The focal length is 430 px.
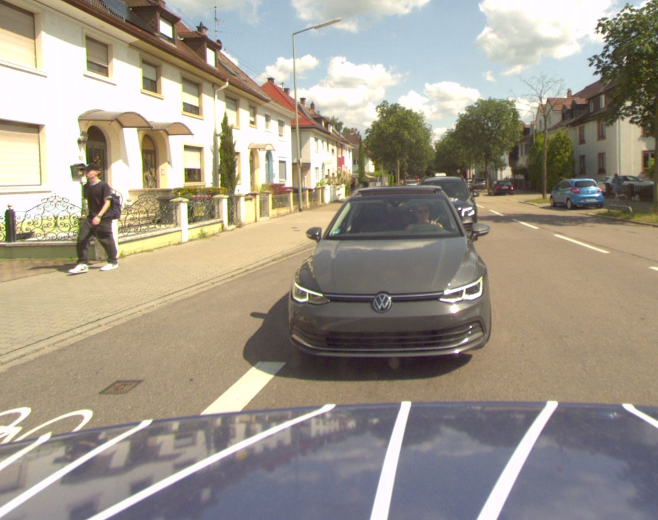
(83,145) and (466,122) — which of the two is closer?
(83,145)

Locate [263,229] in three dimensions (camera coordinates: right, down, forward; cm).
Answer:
(-197, -106, 1450)

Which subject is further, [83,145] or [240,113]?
[240,113]

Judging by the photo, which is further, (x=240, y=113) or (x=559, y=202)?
(x=240, y=113)

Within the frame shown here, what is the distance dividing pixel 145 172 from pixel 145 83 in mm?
3424

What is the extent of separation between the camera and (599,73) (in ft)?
43.4

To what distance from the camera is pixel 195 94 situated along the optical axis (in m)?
19.5

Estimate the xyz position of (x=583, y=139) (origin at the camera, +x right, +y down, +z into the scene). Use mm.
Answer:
(25087, -11535, 37610)

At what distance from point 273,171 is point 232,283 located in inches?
878

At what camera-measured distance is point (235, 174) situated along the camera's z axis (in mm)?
20925

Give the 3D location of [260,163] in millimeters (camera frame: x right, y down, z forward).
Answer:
(-3932, -5958, 26748)

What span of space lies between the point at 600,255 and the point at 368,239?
5.65 metres

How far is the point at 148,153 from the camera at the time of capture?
55.1ft

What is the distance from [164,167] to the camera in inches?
683

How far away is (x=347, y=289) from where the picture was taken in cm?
359

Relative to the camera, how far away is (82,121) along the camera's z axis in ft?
43.2

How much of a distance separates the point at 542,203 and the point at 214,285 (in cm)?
2149

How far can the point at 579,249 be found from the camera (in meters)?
9.00

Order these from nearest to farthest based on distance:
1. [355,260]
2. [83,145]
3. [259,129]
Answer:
[355,260] < [83,145] < [259,129]

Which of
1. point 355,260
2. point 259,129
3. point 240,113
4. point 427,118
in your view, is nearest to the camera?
point 355,260

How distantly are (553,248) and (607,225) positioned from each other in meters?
6.27

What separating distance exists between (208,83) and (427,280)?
64.0 ft

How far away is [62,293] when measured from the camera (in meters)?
7.30
